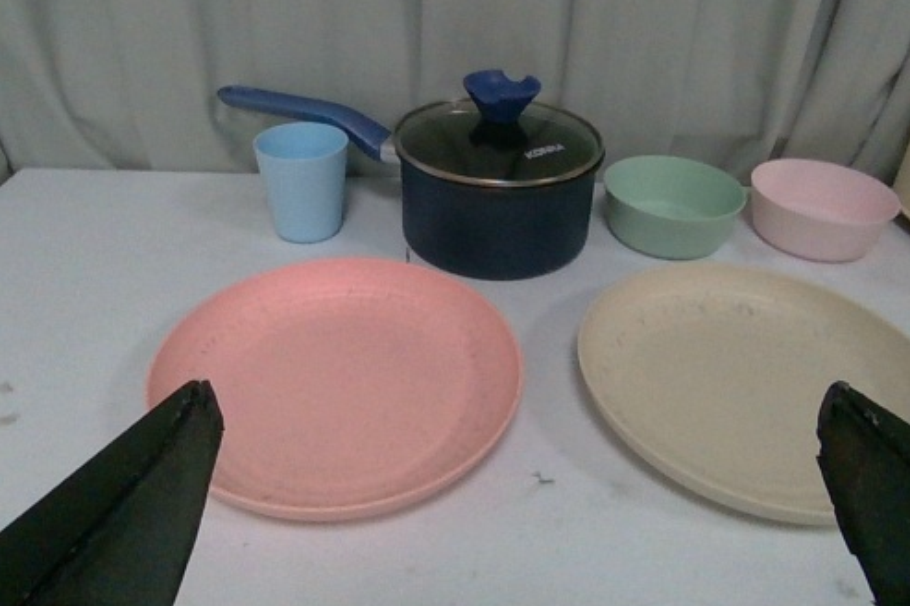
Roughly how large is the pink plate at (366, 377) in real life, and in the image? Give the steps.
Physical span ≈ 22.4 cm
Edge pixels: (148, 389), (521, 389)
Apparent span = 521 - 148 = 373 px
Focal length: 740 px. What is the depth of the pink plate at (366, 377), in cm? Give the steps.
Distance = focal length × physical span / apparent span = 740 × 22.4 / 373 = 44.4 cm
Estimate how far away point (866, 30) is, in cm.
61.7
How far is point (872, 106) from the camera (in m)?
0.666
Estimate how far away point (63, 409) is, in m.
0.455
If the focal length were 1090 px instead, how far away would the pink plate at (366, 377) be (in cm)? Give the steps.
Distance = focal length × physical span / apparent span = 1090 × 22.4 / 373 = 65.5 cm
